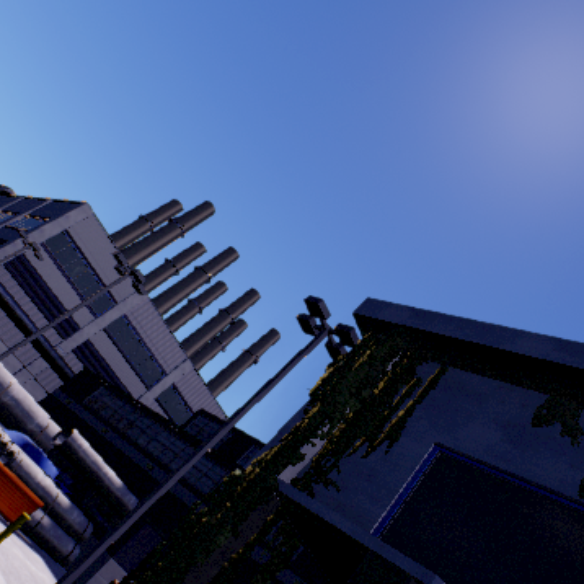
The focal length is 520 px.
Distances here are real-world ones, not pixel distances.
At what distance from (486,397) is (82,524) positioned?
22.0 meters

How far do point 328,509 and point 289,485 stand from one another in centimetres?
124

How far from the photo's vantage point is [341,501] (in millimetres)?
11189

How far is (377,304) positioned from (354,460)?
4568mm

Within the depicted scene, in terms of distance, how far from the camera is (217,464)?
27.4 metres

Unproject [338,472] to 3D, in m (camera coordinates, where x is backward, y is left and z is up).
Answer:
(-11.71, -1.14, -4.02)

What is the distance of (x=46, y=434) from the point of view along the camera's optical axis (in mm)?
31187

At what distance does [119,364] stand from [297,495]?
37758mm

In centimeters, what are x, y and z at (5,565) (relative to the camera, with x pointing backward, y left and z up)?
(-1675, 794, -783)

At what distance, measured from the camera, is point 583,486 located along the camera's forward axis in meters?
9.02

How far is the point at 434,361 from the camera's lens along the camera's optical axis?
13409mm

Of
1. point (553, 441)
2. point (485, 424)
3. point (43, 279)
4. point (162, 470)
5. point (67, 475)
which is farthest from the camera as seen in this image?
point (43, 279)

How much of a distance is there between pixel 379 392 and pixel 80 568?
765 cm

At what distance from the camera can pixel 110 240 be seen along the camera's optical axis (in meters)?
44.2

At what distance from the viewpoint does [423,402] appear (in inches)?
491

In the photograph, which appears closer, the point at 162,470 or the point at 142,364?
the point at 162,470

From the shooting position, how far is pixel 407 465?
1118 cm

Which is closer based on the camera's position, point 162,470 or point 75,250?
point 162,470

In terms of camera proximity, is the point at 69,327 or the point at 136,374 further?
the point at 136,374

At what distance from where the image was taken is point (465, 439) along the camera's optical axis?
11.1 metres

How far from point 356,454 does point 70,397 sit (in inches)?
1242

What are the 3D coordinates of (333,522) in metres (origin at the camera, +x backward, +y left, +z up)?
(-10.27, -0.91, -4.50)

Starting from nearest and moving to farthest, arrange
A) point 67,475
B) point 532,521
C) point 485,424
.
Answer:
point 532,521 → point 485,424 → point 67,475
